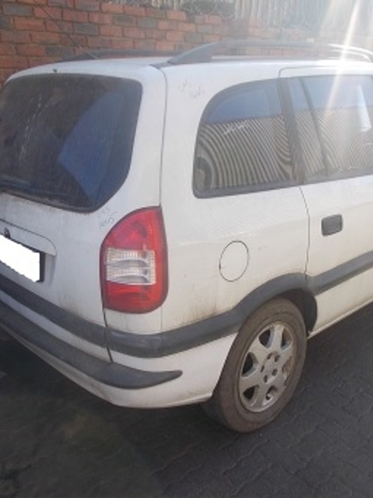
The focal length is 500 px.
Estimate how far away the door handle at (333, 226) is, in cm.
229.5
